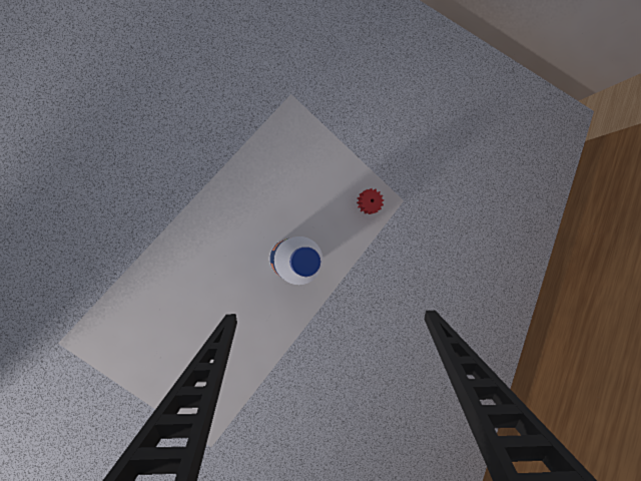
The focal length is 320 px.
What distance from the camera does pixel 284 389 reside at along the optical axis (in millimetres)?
440

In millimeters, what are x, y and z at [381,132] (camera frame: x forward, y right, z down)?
(484, 92, -164)

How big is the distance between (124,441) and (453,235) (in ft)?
1.748

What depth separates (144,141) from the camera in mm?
407

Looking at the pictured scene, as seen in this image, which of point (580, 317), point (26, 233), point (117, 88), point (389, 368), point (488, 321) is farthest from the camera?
point (580, 317)

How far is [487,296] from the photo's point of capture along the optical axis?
0.520 metres

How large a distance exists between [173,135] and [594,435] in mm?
734

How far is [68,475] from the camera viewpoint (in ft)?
1.241

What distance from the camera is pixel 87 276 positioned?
38.8cm

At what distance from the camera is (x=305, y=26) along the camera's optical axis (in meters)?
0.461

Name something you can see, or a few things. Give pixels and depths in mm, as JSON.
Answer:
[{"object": "bottle", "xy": [298, 260], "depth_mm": 317}, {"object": "gear", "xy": [370, 201], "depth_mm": 459}]

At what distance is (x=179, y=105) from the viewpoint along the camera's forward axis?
1.372 ft

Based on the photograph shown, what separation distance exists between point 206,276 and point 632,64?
2.499ft

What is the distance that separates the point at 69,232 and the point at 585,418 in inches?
30.36

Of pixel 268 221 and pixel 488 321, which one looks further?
pixel 488 321

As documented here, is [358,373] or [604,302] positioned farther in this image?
[604,302]

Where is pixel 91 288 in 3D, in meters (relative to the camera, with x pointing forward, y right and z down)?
(0.389, -0.279, 0.058)

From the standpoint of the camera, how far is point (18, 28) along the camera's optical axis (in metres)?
0.379
